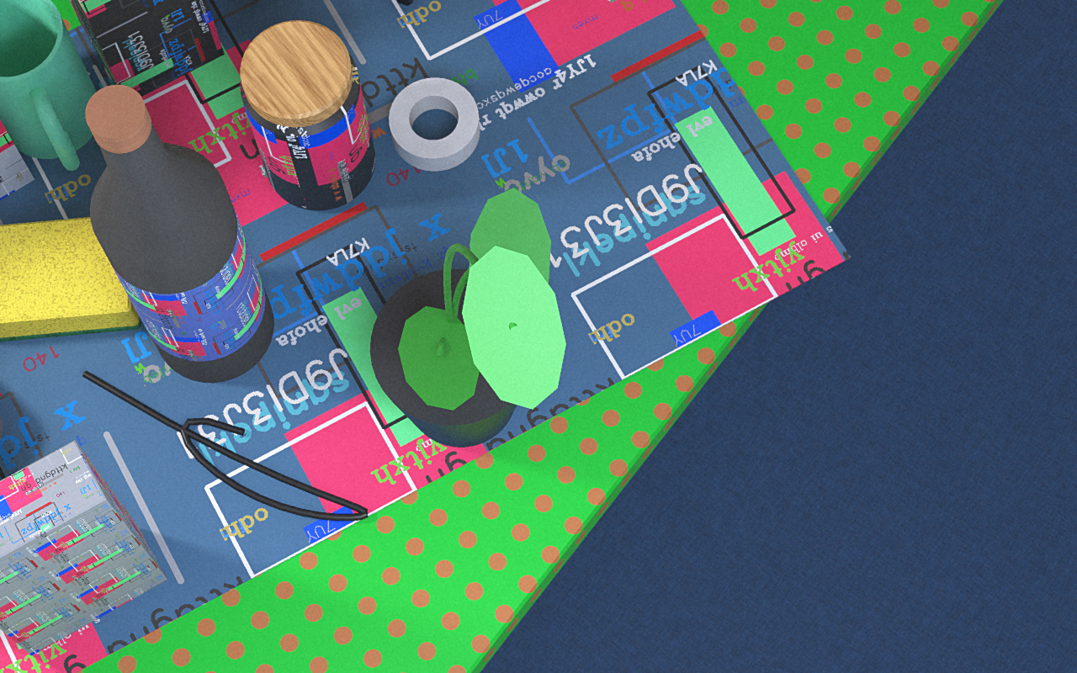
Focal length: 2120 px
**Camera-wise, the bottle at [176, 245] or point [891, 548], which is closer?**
the bottle at [176, 245]

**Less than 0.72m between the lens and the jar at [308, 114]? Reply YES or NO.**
NO

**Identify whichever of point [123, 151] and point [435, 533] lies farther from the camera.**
point [435, 533]

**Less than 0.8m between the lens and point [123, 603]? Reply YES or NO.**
NO

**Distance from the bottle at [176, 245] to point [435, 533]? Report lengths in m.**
0.26m

